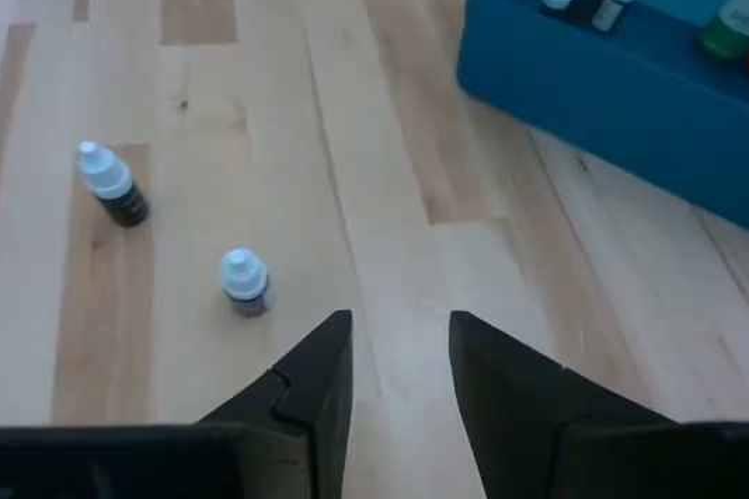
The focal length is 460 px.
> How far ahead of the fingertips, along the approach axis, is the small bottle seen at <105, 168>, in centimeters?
9 cm ahead.
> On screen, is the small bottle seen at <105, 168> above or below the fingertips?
The small bottle seen at <105, 168> appears above the fingertips in the frame.
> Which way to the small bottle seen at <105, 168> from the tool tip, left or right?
Looks like left.
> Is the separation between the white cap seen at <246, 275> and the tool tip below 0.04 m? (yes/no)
no
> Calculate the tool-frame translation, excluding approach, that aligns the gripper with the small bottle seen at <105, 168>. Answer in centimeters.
You'd move 11 cm to the left and 2 cm up.
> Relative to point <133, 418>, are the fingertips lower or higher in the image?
The fingertips are higher in the image.
